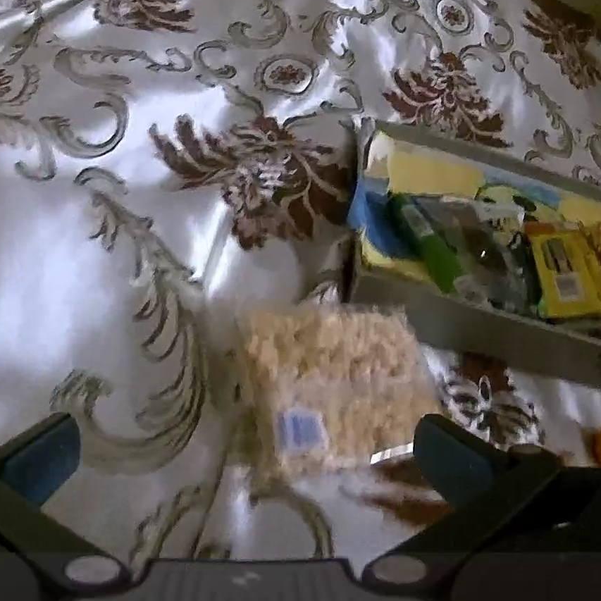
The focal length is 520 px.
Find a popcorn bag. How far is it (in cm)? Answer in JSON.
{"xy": [337, 386], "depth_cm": 20.7}
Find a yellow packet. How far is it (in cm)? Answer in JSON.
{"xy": [571, 277], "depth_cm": 29.9}
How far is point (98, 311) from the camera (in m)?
0.218
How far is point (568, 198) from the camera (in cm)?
44.1
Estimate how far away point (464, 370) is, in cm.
27.5
